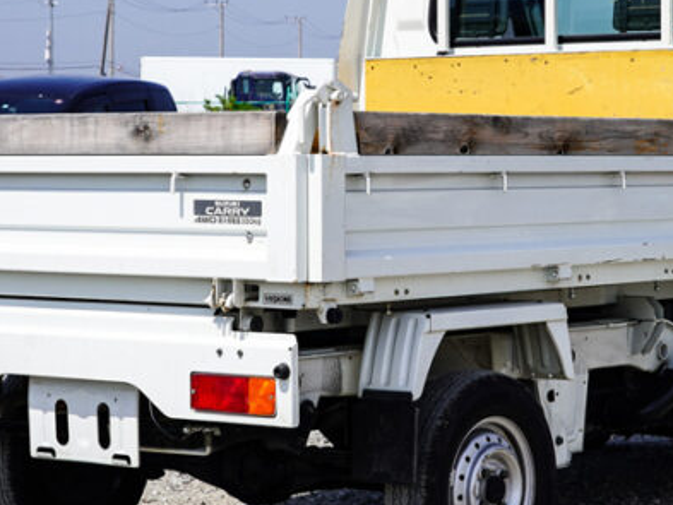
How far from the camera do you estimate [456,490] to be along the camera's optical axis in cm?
544

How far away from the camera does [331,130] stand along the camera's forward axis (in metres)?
4.89

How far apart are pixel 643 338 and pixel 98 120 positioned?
2282 millimetres

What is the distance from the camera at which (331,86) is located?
16.1ft

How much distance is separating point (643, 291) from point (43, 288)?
214cm

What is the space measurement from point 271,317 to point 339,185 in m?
0.49

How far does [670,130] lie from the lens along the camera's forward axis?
19.9 feet

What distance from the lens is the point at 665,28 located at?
22.6ft

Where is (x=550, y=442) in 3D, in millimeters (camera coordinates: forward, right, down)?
(5753, 686, 609)

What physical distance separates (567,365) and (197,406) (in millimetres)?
1364

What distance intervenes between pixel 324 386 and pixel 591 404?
65.0 inches

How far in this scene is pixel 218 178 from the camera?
199 inches

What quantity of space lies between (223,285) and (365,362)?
0.54 meters

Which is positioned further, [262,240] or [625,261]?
[625,261]

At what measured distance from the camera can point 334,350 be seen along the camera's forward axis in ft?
17.5

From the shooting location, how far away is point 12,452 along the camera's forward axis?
20.3 feet

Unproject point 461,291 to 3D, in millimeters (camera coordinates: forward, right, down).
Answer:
(5423, 377, 119)

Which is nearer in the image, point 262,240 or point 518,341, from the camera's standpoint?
point 262,240

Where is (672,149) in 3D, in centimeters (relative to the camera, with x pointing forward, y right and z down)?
(608, 114, -35)

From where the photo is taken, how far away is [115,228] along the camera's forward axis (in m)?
5.32
